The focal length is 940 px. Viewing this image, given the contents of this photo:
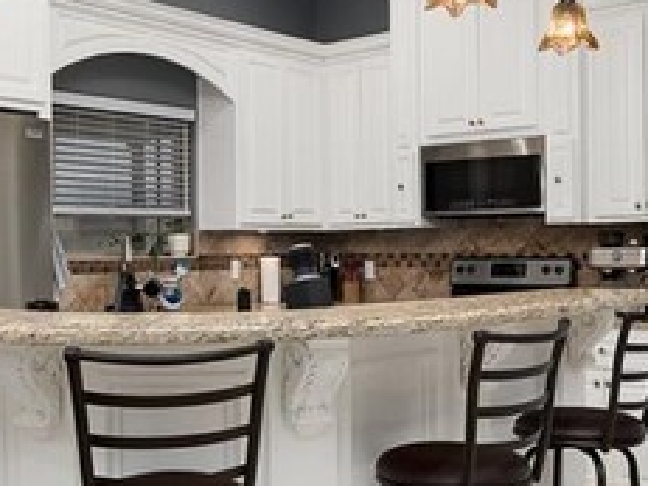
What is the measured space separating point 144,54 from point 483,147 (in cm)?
193

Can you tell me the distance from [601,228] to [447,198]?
0.85 m

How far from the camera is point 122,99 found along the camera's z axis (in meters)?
5.44

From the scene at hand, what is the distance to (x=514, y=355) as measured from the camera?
2.97 metres

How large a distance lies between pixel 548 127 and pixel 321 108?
5.38 ft

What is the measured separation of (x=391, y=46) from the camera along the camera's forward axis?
560cm

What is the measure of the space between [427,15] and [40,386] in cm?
380

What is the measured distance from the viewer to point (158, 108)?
5604 mm

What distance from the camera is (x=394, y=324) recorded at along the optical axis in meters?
2.08

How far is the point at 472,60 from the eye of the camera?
5.22 meters

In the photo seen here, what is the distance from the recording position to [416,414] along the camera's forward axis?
2.71 m

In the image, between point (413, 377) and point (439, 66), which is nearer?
point (413, 377)

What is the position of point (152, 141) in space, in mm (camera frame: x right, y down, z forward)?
(-1028, -602, 5617)

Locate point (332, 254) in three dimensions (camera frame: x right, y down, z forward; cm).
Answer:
(5, 8, 633)

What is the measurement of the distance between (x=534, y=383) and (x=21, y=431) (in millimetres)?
1648

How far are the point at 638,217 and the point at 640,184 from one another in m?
0.17

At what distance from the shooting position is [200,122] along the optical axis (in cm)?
577

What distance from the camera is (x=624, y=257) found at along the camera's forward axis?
4683mm

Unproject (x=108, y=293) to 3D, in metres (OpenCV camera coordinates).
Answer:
(-1.24, 0.29, 5.35)
